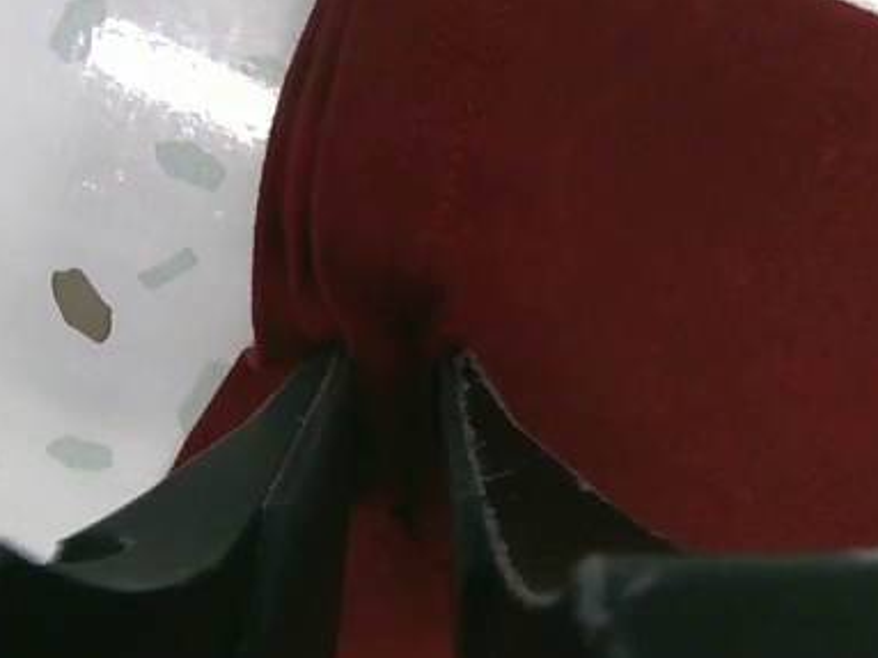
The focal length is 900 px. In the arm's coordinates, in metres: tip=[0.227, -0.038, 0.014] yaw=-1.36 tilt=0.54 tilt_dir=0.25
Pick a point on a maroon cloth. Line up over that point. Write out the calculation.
Maroon cloth: pixel (814, 278)
Going straight down, the gripper lands at: (396, 365)
Error right in the image ≈ 0.067 m
Error up in the image ≈ 0.016 m
Image right, in the arm's axes = (cos(yaw), sin(yaw)) = (cos(-1.36), sin(-1.36)) = (0.209, -0.978)
Image up, in the arm's axes = (-sin(yaw), cos(yaw)) = (0.978, 0.209)
Move = error right × image right + error up × image up = 0.067 × (0.209, -0.978) + 0.016 × (0.978, 0.209) = (0.030, -0.062) m
Goal = tip + move = (0.227, -0.038) + (0.030, -0.062) = (0.257, -0.100) m
Distance to move = √(0.030² + (-0.062)²) = 0.069 m
Lined up to begin with (within 0.02 m)? 0.069 ≥ 0.02, so no
